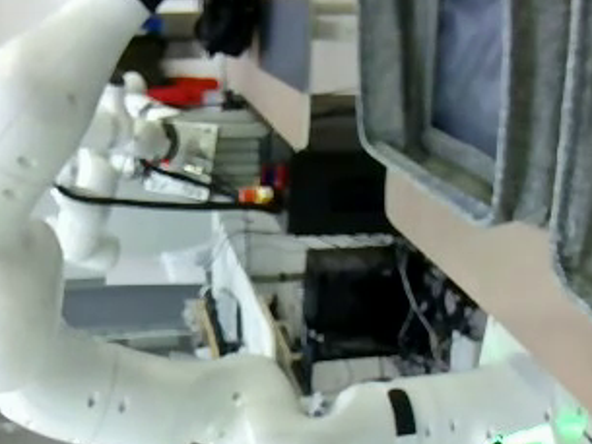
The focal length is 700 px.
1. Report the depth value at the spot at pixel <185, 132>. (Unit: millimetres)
approx. 2039mm
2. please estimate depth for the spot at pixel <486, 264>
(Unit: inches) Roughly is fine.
approx. 27in
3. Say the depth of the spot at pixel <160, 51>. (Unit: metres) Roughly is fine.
approx. 5.48m
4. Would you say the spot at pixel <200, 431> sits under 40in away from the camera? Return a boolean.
true
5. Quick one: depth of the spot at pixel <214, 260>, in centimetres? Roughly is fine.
approx. 284cm
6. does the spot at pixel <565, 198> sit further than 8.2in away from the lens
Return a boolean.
true
